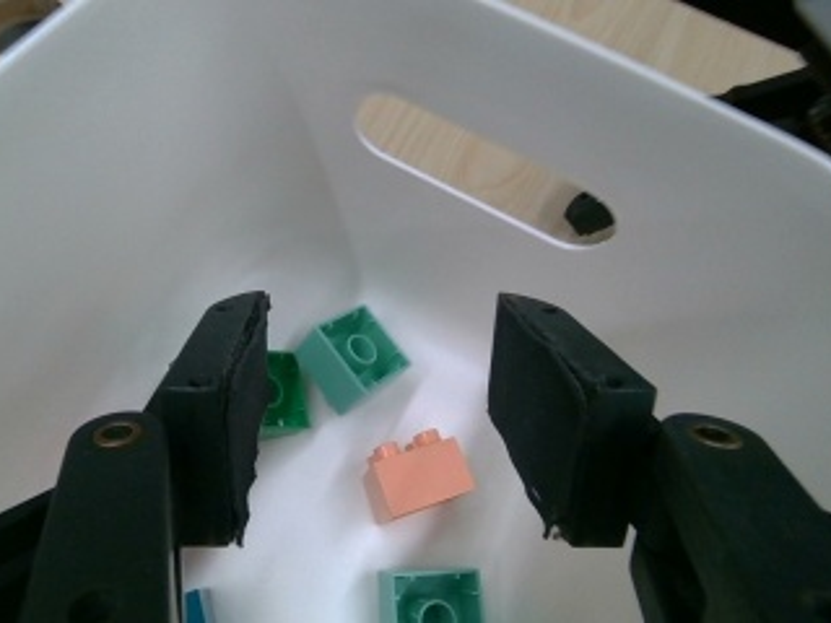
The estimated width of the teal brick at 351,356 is 1.3 inches.
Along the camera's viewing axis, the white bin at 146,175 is 6.5 inches out.
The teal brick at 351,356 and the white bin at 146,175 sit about 3.9 inches from each other.
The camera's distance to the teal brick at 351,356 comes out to 8.5 inches.
